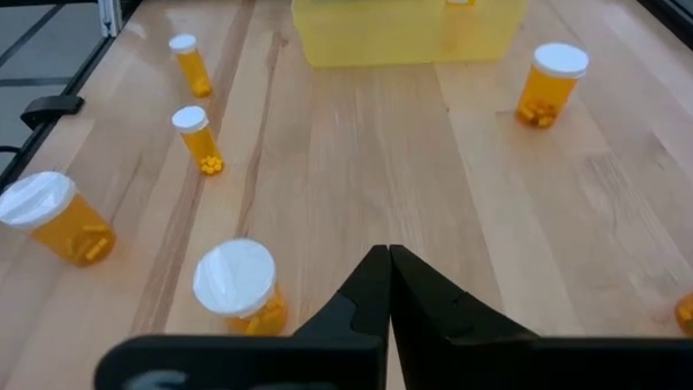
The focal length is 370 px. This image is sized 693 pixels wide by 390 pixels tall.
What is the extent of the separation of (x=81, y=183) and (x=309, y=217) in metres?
0.22

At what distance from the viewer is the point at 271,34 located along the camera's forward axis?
1.608ft

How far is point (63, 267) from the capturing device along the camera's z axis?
28.8cm

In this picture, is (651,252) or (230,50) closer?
(651,252)

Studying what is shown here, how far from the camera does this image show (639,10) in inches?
19.05

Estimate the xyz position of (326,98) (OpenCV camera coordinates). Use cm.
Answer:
(-2.2, -10.4, 40.0)

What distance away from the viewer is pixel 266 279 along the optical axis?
0.20 meters

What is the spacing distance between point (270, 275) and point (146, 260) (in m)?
0.14

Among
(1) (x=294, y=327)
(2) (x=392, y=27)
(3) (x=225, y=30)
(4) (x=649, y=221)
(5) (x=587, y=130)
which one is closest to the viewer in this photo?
(1) (x=294, y=327)

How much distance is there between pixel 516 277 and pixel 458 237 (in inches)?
1.95

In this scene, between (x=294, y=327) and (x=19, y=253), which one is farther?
(x=19, y=253)

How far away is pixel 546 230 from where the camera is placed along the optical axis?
28.4 cm

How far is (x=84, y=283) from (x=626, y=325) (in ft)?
1.26

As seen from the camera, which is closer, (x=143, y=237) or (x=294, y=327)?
(x=294, y=327)

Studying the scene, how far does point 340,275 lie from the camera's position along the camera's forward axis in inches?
10.70

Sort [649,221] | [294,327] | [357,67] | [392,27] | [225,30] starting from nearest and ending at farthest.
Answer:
1. [294,327]
2. [649,221]
3. [392,27]
4. [357,67]
5. [225,30]

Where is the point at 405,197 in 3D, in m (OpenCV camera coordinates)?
(0.050, 0.002, 0.312)

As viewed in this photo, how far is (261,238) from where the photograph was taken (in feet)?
0.96

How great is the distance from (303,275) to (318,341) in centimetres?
24.4

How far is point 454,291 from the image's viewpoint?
74 mm

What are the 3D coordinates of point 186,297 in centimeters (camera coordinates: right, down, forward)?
(-11.6, 7.4, 26.8)

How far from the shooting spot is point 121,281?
0.28 metres

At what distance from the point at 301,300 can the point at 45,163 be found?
0.30 m
